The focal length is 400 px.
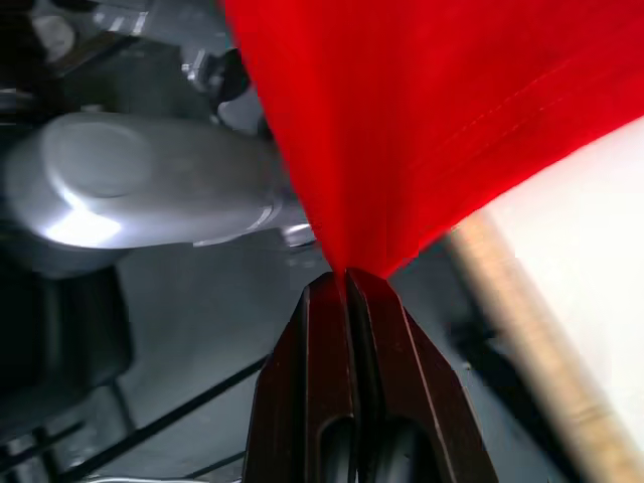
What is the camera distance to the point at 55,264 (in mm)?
266

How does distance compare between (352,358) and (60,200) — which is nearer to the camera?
(352,358)

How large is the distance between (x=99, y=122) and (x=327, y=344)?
0.829 feet

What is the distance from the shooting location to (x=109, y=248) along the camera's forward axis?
26.8cm

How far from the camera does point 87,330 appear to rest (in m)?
0.774

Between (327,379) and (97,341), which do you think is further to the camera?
(97,341)

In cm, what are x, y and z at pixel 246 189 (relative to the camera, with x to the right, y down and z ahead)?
(-6.4, -4.1, 33.1)

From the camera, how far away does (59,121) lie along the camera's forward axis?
24.0cm

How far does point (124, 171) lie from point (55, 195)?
4.1 centimetres

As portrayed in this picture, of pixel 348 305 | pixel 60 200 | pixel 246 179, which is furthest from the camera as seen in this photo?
pixel 246 179

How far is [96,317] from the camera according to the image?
78.7cm

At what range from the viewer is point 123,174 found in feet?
0.819

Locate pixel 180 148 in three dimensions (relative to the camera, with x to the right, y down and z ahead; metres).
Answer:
(-0.102, -0.065, 0.283)

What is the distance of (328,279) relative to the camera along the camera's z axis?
9.2cm

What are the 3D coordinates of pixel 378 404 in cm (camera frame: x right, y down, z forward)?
(0.9, 2.5, 6.0)

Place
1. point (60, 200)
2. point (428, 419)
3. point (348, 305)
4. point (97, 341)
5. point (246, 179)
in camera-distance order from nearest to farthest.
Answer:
point (428, 419) → point (348, 305) → point (60, 200) → point (246, 179) → point (97, 341)

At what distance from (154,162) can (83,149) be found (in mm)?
42

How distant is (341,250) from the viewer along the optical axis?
0.312 ft

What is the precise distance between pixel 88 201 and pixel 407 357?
0.767ft

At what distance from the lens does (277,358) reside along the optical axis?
0.223ft

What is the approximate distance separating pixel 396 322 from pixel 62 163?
0.786ft

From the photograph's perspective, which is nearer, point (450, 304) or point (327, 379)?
point (327, 379)

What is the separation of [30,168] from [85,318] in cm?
65.1
